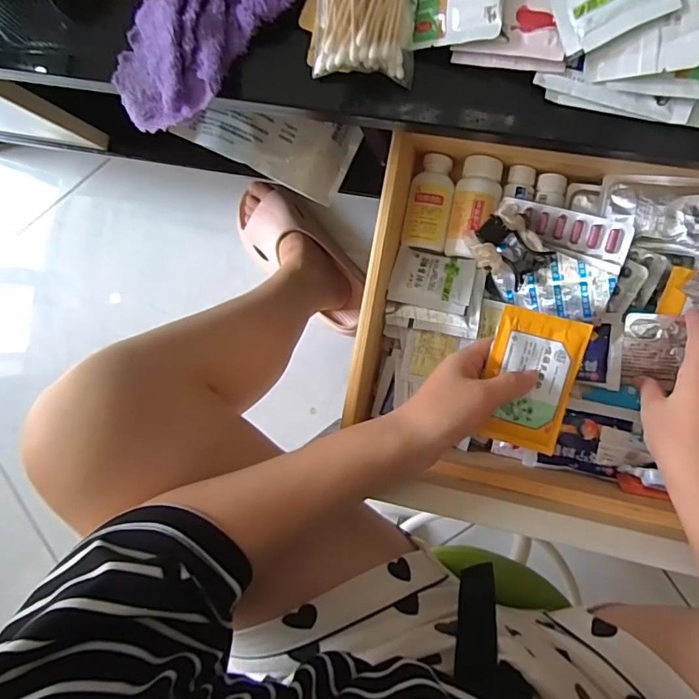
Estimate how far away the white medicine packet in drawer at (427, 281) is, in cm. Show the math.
Edge pixels: (391, 272), (472, 290)
Real size ≈ 7.9 cm
Apparent size = √((472 − 391)² + (290 − 272)²) = 83 px
Focal length ≈ 480 px
Distance from the camera = focal length × real size ÷ apparent size = 480 × 7.9 ÷ 83 = 45.7 cm
